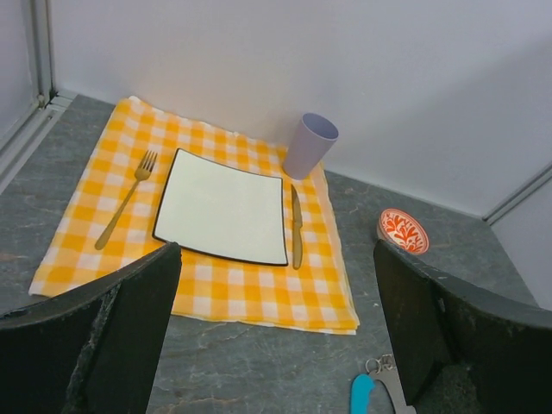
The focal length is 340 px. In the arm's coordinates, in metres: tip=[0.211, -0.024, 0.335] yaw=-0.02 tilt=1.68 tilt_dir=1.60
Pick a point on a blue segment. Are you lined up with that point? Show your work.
Blue segment: pixel (362, 396)
Where the gripper would land if it went straight down: below the picture
Error right in the picture ≈ 0.263 m
Error up in the picture ≈ 0.063 m
Picture right, in the arm's axes = (cos(yaw), sin(yaw)) = (cos(-0.02), sin(-0.02)) = (1.000, -0.020)
Picture up, in the arm's axes = (-sin(yaw), cos(yaw)) = (0.020, 1.000)
Move = error right × picture right + error up × picture up = 0.263 × (1.000, -0.020) + 0.063 × (0.020, 1.000) = (0.264, 0.058) m
Goal = tip + move = (0.211, -0.024) + (0.264, 0.058) = (0.475, 0.034) m
Length of the move = √(0.264² + 0.058²) = 0.270 m
Lined up (within 0.02 m)? 0.270 ≥ 0.02, so no
